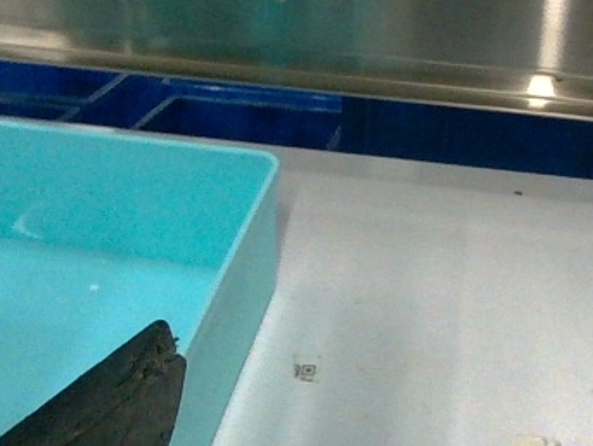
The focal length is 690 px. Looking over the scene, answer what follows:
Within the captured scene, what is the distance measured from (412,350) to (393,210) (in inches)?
5.47

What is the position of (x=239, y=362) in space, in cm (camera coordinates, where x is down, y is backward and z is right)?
(8.0, -41.6, -3.2)

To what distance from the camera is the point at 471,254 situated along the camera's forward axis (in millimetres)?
494

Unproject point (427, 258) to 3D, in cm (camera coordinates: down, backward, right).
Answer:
(2.6, -49.3, 9.4)

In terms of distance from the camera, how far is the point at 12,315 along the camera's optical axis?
18.74 inches

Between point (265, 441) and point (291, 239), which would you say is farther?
point (291, 239)

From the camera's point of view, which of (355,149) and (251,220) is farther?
(355,149)

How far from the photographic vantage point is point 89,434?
0.082 meters

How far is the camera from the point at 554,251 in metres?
0.492

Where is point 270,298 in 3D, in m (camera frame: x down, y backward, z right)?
(0.049, -0.467, -0.016)

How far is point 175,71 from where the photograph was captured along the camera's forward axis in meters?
0.553

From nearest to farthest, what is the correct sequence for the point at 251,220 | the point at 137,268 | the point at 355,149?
the point at 251,220
the point at 137,268
the point at 355,149

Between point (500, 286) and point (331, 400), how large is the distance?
0.147 metres

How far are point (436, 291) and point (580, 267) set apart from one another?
11.0 cm

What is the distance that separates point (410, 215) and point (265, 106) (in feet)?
2.566

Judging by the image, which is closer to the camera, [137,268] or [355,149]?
[137,268]

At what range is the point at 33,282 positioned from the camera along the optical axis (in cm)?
49.6

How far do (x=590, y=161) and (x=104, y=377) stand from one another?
0.846 meters

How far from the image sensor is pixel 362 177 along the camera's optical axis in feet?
1.878

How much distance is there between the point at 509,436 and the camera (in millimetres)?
379

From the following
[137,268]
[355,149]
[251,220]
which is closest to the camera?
[251,220]

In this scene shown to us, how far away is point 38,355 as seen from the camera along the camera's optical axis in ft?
1.472

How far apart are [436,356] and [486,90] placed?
0.658ft
